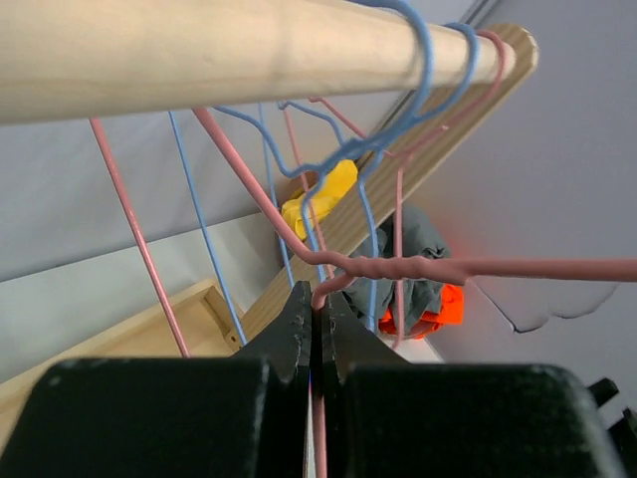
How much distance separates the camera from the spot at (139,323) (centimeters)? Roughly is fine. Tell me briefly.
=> Approximately 55 centimeters.
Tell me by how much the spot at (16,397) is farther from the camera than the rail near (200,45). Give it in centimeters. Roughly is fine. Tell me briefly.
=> My estimate is 37 centimeters.
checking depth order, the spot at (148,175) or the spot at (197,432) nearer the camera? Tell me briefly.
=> Closer: the spot at (197,432)
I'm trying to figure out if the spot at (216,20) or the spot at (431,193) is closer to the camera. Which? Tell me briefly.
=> That's the spot at (216,20).
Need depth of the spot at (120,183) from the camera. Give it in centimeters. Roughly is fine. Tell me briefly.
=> About 51 centimeters from the camera.
